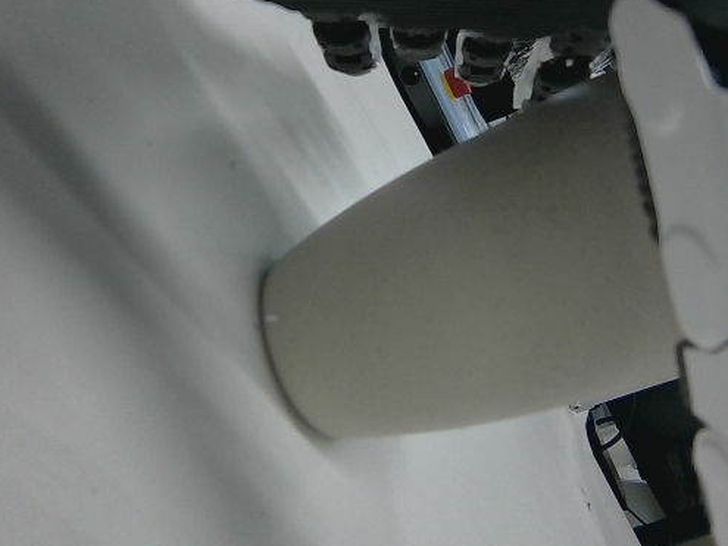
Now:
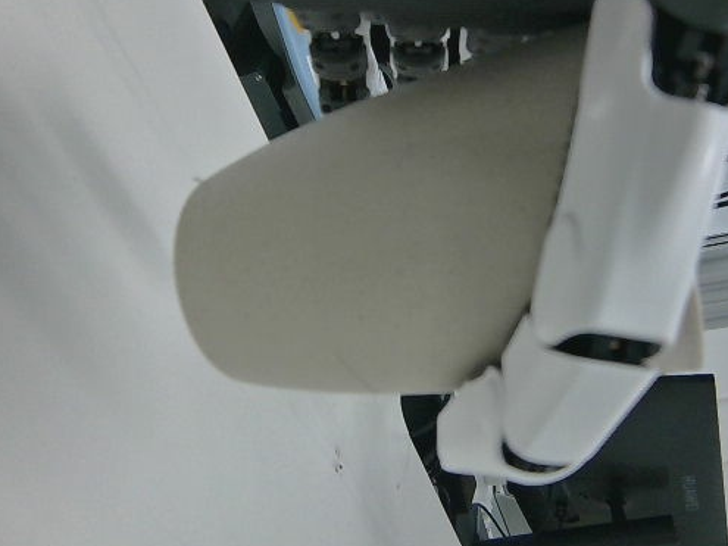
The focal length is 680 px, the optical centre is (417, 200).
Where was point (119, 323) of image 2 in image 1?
hidden
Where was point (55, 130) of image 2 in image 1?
hidden
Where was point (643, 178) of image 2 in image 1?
moved
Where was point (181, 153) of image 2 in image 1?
hidden
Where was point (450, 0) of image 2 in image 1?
on the gripper
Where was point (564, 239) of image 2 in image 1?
moved
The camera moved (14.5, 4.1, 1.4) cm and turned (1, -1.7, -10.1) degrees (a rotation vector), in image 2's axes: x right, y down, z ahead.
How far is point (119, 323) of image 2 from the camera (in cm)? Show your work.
Same point in image 1: hidden, so can't triangulate
Depth ~ 31.0 cm
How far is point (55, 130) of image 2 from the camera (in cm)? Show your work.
Same point in image 1: hidden, so can't triangulate
Depth ~ 29.7 cm
